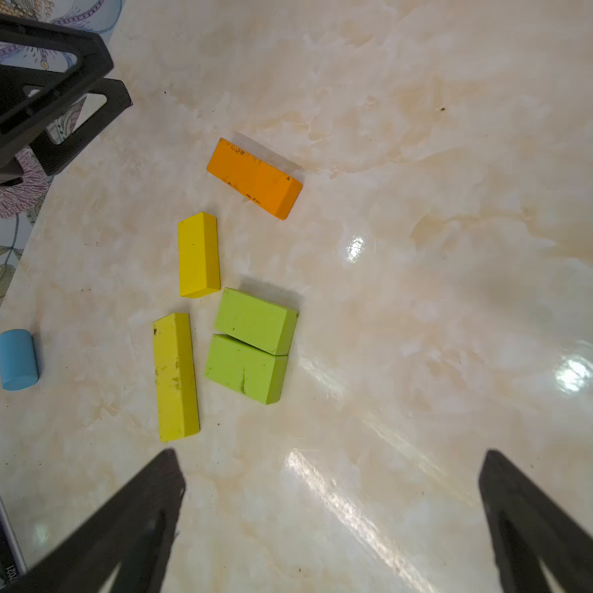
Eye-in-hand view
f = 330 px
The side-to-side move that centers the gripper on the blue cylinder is 35.9 centimetres to the left.
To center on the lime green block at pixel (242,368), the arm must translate left.
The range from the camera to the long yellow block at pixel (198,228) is 26.9 centimetres.
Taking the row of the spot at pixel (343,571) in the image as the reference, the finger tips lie above it.
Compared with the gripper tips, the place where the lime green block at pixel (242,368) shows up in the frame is higher.
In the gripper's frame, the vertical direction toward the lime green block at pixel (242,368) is down.
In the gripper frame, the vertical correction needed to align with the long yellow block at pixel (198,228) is 0.8 centimetres up.
